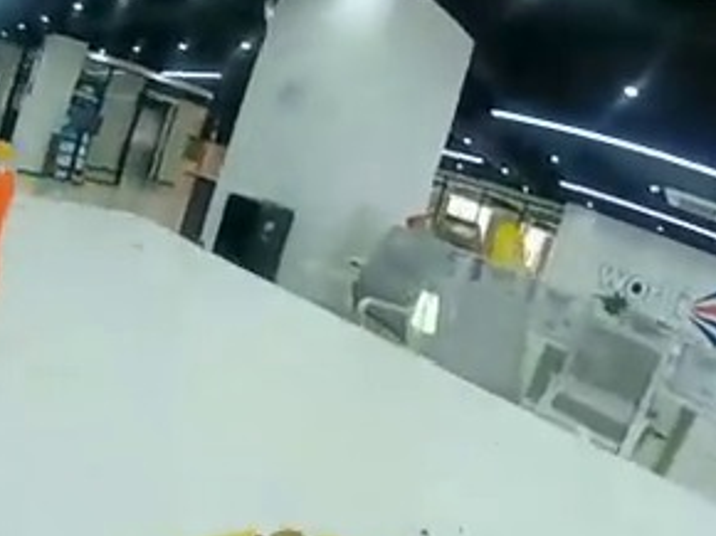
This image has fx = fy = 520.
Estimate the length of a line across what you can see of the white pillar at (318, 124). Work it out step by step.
Real size ≈ 141.8 cm
Endpoints: (242, 101), (437, 162)
Apparent size = sqrt((437 - 242)^2 + (162 - 101)^2) = 204 px
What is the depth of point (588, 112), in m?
4.060
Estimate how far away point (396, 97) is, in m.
3.052
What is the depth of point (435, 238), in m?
2.444
